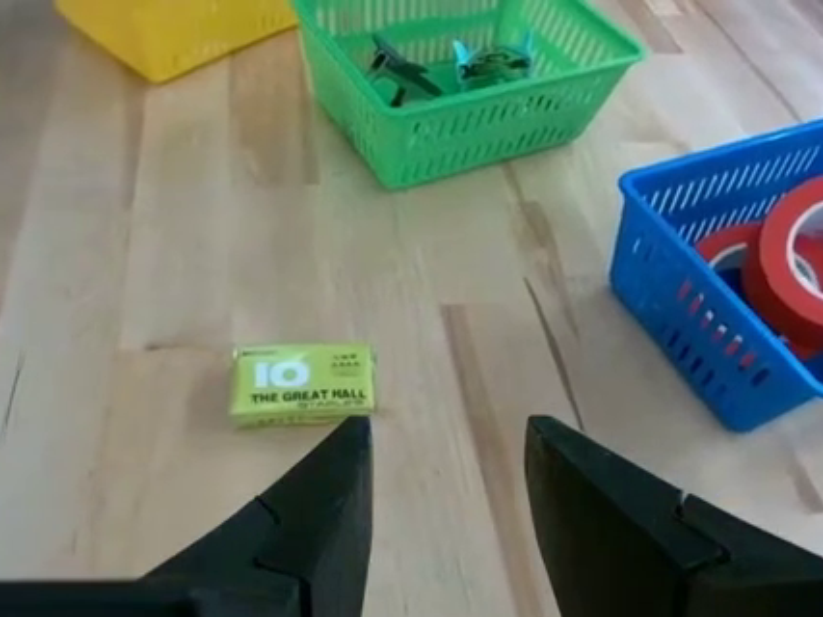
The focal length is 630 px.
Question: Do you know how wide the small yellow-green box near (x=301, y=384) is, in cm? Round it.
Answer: 3

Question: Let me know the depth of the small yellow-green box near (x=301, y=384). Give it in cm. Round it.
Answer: 23

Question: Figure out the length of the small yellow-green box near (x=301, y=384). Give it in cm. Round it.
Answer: 5

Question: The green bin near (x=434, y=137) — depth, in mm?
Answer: 295

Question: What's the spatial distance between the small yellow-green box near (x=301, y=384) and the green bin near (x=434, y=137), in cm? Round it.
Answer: 14

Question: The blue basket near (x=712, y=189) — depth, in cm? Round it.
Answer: 28

